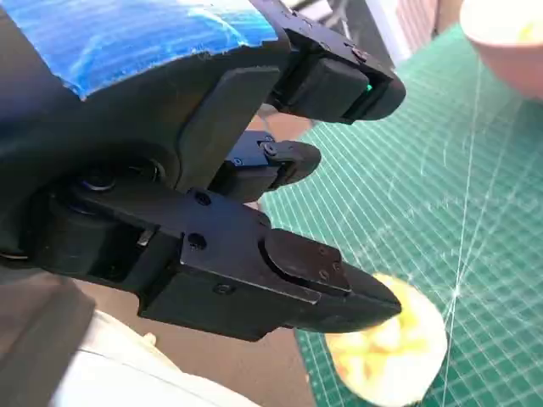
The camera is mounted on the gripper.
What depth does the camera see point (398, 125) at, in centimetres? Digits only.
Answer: 38.9
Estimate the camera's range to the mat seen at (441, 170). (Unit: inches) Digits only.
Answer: 12.1
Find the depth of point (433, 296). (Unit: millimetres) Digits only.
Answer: 237
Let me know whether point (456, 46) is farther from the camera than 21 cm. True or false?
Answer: True.
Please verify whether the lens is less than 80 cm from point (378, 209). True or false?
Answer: True.
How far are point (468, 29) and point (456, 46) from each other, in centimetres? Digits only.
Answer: 18.9
